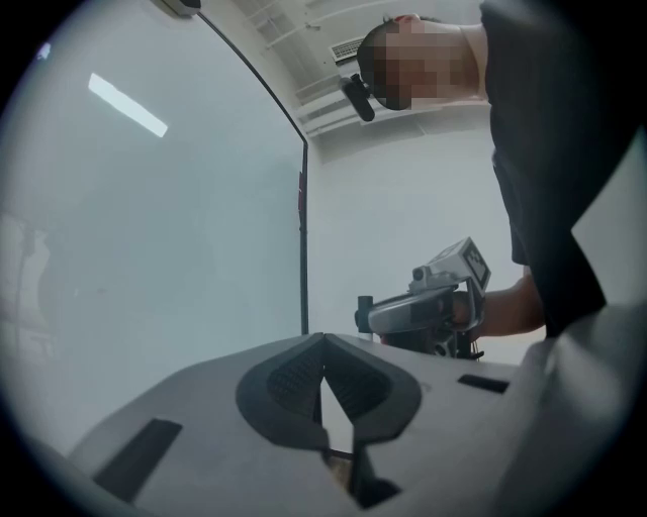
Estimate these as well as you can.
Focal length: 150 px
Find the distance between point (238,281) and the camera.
6.4 in
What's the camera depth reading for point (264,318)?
7.4 in
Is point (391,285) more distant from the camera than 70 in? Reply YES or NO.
NO
